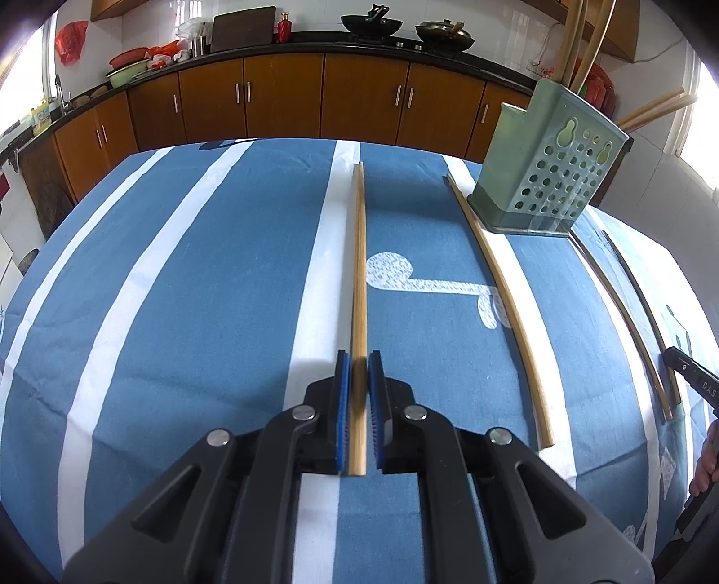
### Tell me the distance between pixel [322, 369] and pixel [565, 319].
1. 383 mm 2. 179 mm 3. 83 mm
2

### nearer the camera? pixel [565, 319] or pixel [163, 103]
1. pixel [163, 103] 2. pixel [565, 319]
2

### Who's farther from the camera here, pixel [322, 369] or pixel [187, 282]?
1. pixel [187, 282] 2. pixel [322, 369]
1

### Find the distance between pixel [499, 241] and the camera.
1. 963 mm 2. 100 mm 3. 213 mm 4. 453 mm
3

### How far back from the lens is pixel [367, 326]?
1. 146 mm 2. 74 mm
1

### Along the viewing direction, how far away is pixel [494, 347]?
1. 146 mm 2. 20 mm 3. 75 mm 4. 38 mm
1

